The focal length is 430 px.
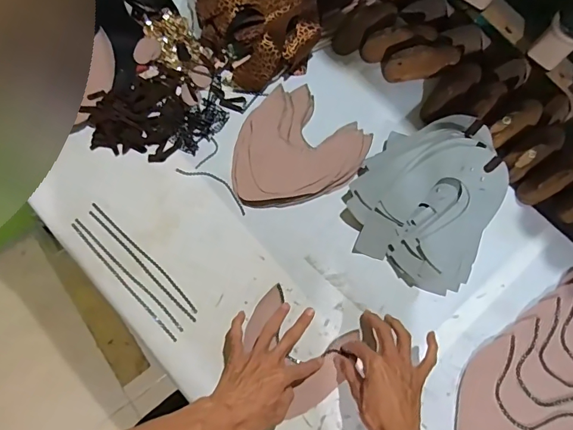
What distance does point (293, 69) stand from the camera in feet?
2.402

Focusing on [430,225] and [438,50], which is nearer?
[430,225]

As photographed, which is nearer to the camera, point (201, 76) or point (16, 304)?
point (201, 76)

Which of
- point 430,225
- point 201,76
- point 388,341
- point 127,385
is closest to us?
point 388,341

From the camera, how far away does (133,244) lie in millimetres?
652

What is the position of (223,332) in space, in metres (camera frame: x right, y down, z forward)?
(-0.091, 0.168, 0.612)

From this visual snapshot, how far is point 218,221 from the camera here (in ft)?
2.161

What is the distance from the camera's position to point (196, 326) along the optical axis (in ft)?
2.023

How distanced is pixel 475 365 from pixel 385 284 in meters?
0.167

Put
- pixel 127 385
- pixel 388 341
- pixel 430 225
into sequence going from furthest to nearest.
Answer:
pixel 127 385 → pixel 430 225 → pixel 388 341

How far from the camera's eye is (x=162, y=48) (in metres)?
0.725

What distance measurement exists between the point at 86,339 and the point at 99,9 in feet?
3.360

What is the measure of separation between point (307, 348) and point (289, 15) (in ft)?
1.677

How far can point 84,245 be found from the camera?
0.643 meters

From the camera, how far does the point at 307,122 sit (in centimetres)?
70.9

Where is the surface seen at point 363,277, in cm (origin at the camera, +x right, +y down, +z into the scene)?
(11.6, 9.5, 64.6)

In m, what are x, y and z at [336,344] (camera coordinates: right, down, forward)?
(0.072, 0.185, 0.612)

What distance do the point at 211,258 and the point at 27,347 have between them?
106.3 centimetres

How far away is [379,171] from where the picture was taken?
25.37 inches

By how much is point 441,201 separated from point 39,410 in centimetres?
135.5

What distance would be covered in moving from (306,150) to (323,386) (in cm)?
35.7

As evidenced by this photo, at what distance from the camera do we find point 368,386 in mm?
514

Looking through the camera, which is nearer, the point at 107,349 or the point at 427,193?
the point at 427,193
